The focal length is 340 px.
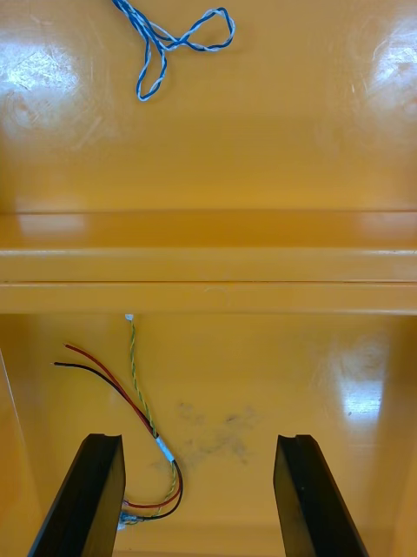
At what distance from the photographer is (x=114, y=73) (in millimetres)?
175

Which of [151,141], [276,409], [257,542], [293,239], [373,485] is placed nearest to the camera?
[293,239]

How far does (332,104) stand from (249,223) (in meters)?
0.076

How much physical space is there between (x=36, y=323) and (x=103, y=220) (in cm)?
9.4

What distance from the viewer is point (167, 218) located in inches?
7.38

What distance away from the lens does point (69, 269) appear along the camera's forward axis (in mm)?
146

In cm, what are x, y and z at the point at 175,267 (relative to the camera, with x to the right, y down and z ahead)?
(-1.1, -0.4, 14.3)

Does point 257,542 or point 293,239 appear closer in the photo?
point 293,239

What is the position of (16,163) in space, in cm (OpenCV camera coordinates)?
(-10.5, -6.5, 19.3)

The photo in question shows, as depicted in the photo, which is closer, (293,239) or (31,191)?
(293,239)

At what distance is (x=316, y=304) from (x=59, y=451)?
23.7 centimetres

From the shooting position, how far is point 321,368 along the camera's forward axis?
0.233m

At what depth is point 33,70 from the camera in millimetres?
176

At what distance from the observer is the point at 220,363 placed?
23.4 centimetres

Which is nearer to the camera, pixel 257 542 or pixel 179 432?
pixel 179 432

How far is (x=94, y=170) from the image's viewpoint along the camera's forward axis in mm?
193

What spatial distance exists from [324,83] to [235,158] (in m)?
0.057

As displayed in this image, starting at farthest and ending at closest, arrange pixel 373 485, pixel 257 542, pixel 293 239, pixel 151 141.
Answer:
pixel 257 542 → pixel 373 485 → pixel 151 141 → pixel 293 239

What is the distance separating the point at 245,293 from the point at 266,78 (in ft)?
0.371

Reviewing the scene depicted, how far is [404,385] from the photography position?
0.773 ft

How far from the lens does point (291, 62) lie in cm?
17.1

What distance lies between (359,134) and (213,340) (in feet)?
0.486

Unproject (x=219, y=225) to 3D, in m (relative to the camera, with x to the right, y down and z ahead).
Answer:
(0.009, -0.026, 0.173)
